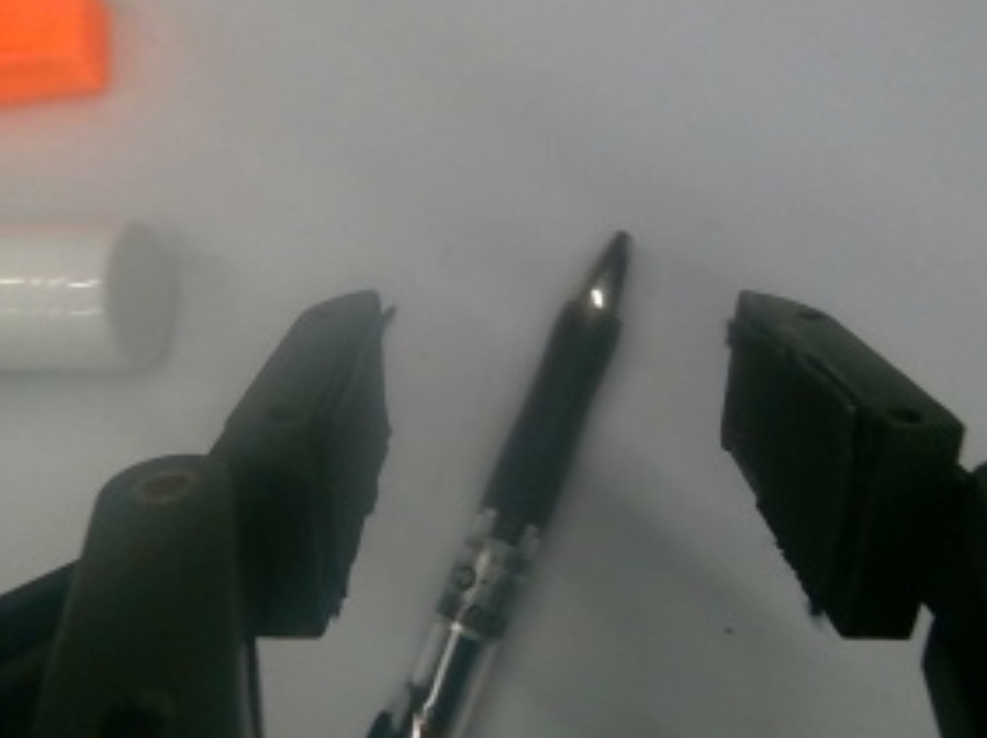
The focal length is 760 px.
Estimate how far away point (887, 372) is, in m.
0.08
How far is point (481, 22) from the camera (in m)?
0.16
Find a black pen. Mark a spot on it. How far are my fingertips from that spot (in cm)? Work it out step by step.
Where the fingertips would meet: at (556, 372), depth ≈ 11.2 cm
Black pen: at (551, 417), depth ≈ 13.2 cm
Forward = object depth - fingertip depth = 13.2 - 11.2 = 2.0 cm
Right of the fingertips ≈ 0.1 cm
Down from the fingertips ≈ 0.9 cm
Total distance = √(forward² + right² + down²) = √(2.0² + 0.1² + 0.9²) = 2.2 cm
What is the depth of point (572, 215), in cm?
14.6
